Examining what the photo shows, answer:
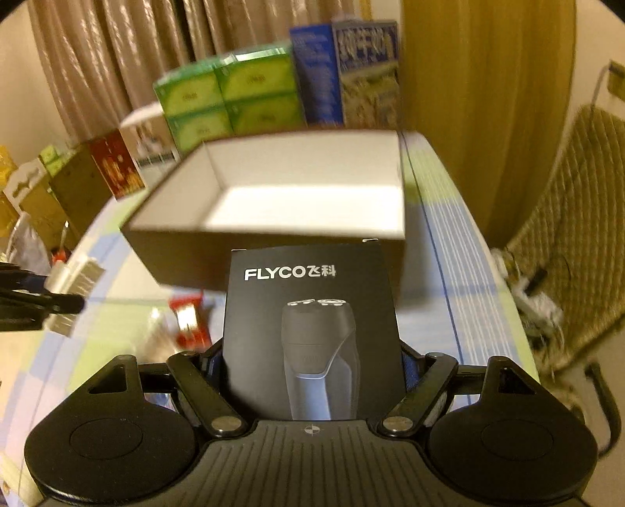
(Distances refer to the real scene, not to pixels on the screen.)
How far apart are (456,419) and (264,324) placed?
74mm

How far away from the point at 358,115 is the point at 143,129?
1.450 ft

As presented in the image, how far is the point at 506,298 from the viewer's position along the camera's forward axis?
313 millimetres

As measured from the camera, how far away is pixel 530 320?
0.552 meters

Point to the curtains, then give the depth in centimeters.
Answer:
(116, 58), 97.6 centimeters

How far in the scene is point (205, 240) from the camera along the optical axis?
0.294 metres

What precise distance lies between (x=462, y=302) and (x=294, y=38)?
49.2 centimetres

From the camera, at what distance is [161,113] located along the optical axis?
0.467 m

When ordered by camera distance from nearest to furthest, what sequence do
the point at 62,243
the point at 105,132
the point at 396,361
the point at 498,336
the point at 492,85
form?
the point at 396,361 → the point at 498,336 → the point at 492,85 → the point at 62,243 → the point at 105,132

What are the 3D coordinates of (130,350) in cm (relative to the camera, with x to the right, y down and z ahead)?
(-25.1, 11.1, 33.8)

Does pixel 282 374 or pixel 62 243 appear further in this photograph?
pixel 62 243

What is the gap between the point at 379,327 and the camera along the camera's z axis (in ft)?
0.337

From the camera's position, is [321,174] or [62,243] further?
[62,243]

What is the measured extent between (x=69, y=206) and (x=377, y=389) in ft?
4.501

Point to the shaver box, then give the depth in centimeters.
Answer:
(312, 330), 9.9 centimeters

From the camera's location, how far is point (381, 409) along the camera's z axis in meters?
0.088

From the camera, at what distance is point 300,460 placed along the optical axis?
0.153ft

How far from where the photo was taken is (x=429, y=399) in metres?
0.066

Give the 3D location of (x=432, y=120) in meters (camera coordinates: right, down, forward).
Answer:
(0.293, -0.365, 0.601)
